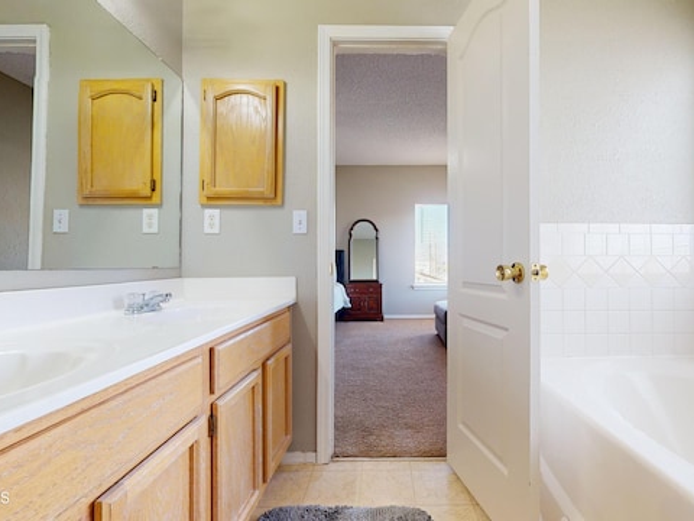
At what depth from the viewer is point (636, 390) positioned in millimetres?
1309

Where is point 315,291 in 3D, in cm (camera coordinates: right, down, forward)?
(-14, 15, 180)

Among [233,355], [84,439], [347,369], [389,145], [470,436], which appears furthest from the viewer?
[389,145]

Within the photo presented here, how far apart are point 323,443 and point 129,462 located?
1.20m

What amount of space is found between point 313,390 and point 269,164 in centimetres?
110

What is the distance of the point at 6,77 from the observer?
1.10 meters

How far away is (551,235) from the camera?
160cm

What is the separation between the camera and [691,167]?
60.3 inches

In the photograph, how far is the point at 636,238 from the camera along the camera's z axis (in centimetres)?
156

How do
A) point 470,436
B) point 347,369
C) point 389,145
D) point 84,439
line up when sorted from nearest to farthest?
1. point 84,439
2. point 470,436
3. point 347,369
4. point 389,145

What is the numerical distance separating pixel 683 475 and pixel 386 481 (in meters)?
1.18

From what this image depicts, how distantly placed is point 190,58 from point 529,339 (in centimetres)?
197

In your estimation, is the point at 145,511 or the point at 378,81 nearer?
the point at 145,511

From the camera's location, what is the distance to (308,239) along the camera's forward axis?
1.80m

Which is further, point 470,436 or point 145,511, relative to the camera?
point 470,436

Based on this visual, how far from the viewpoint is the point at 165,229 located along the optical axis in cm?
179

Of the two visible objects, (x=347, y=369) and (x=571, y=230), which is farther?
(x=347, y=369)

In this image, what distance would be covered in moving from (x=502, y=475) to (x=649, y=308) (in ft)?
3.49

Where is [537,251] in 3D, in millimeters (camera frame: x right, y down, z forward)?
(600, -30, 1083)

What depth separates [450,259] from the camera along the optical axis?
66.0 inches

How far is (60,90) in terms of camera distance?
4.17 ft

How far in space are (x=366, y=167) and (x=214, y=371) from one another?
5.60m

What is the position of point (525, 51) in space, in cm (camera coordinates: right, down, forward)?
(58, -68, 112)
